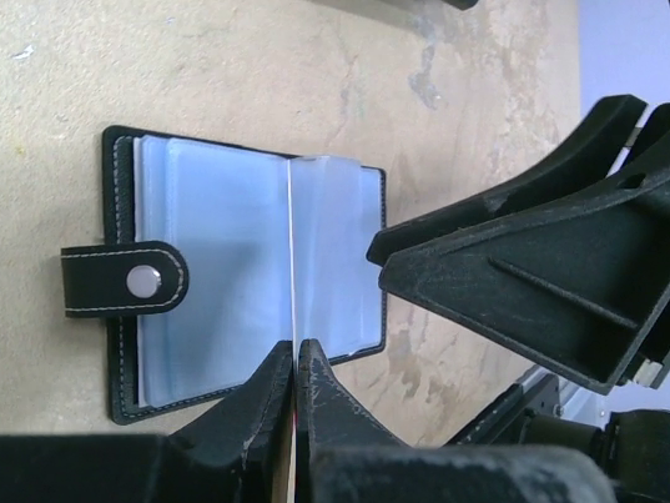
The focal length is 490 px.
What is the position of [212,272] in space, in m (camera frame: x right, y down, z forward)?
(-0.047, 0.008, 0.186)

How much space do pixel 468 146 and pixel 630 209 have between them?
22.3 cm

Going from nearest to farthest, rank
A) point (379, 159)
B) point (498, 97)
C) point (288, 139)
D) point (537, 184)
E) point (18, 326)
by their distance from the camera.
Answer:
point (18, 326), point (537, 184), point (288, 139), point (379, 159), point (498, 97)

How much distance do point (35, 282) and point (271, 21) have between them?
149 mm

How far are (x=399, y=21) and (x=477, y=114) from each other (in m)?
0.109

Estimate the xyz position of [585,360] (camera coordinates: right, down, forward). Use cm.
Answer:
(8.3, 3.6, 16.1)

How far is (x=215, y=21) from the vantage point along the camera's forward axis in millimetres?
198

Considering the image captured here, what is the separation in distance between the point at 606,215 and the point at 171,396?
6.31 inches

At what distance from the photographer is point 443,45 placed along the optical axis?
1.100 ft

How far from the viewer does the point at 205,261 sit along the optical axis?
183mm

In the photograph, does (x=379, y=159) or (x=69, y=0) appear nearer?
(x=69, y=0)

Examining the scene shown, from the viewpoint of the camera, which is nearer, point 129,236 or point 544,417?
point 129,236

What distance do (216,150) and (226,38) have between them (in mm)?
52

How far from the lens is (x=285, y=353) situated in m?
0.127

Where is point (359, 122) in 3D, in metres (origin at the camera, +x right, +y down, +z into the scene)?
(0.013, -0.070, 0.269)

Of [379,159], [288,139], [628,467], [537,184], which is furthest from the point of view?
[628,467]

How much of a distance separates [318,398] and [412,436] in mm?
243

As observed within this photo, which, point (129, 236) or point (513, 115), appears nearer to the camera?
point (129, 236)

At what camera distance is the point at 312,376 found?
4.24 inches

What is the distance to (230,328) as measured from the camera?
19.3 centimetres

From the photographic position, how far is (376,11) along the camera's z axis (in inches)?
10.98

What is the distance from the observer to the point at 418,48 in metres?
0.312

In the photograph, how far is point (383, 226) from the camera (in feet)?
0.892
